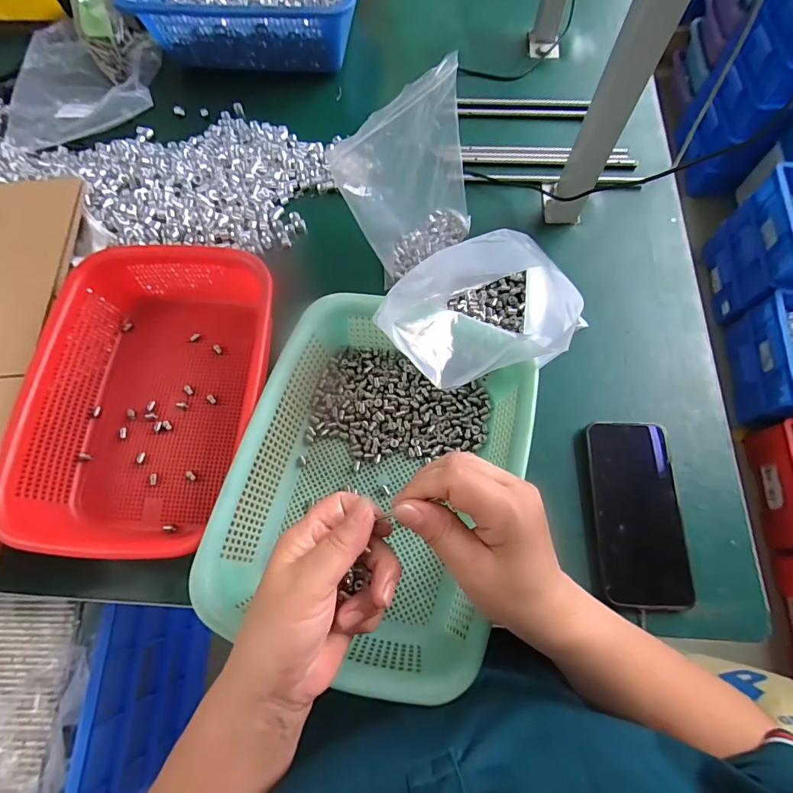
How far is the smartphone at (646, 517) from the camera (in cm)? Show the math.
Edges: (626, 423), (651, 611)
True size across the view ≈ 17.1 cm
Size in pixels = √((651 − 626)² + (611 − 423)²) = 190 px
Focal length ≈ 430 px
Depth = focal length × true size ÷ size in pixels = 430 × 17.1 ÷ 190 = 38.7 cm
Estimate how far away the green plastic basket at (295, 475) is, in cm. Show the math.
Edges: (374, 294), (227, 641)
True size across the view ≈ 32.7 cm
Size in pixels = √((374 − 227)² + (641 − 294)²) = 377 px
Depth = focal length × true size ÷ size in pixels = 430 × 32.7 ÷ 377 = 37.3 cm
